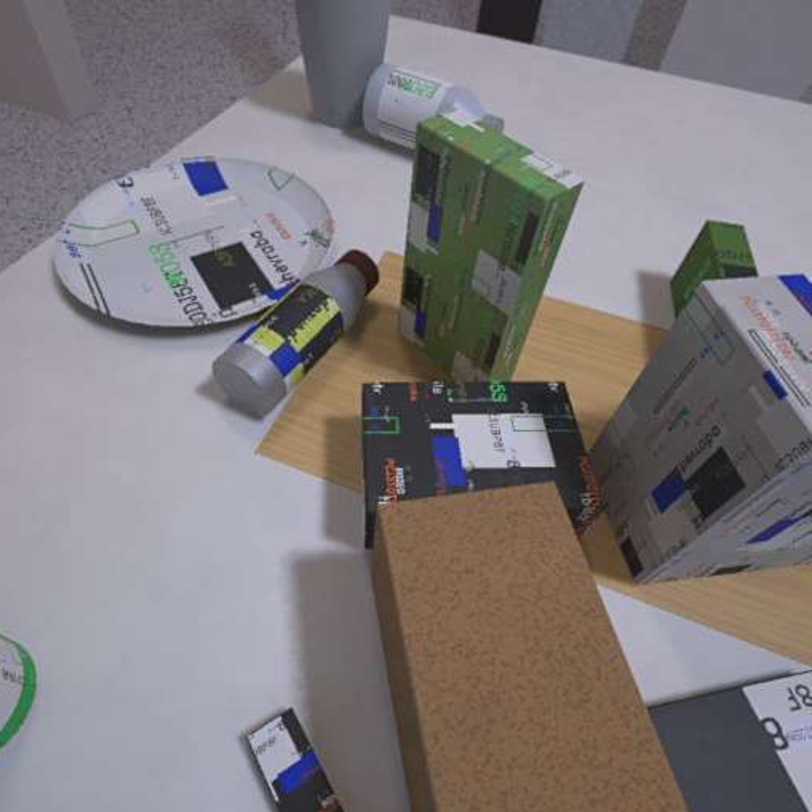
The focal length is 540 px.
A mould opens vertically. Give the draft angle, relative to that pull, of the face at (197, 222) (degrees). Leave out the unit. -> 90
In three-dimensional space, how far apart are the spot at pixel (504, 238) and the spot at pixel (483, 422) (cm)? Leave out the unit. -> 8.7
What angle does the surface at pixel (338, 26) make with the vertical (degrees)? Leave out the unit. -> 4
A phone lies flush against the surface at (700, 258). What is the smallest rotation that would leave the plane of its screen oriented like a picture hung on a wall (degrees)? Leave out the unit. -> 0
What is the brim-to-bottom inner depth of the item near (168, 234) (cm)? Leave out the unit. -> 1.2
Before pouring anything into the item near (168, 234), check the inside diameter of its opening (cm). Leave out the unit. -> 19.9
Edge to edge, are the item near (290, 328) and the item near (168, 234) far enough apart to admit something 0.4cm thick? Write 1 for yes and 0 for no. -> 1
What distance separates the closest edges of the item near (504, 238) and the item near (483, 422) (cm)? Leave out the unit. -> 1.7
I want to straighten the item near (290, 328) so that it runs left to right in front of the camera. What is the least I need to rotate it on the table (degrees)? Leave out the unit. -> 60
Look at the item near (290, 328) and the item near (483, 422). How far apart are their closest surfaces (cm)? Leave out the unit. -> 4.3
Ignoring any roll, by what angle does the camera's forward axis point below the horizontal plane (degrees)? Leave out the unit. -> 51
